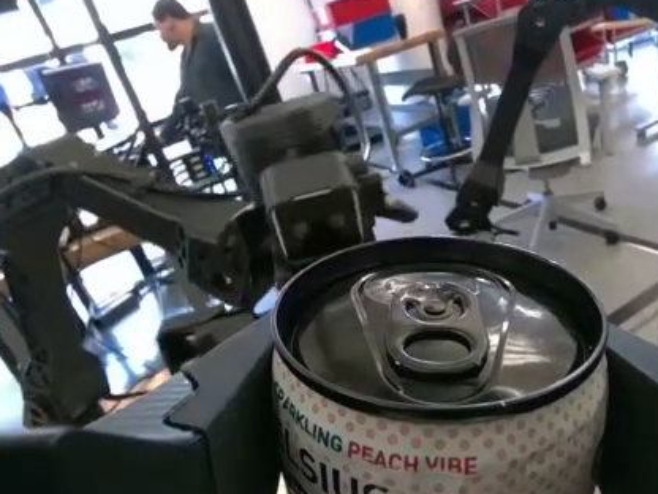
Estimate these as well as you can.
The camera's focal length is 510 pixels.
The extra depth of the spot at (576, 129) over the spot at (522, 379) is 2.0 m.
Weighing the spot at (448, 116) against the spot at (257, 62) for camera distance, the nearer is the spot at (257, 62).
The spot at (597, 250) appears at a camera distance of 2.3 m.
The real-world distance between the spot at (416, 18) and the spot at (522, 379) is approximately 3.8 m.
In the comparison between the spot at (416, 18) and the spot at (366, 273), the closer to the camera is the spot at (366, 273).
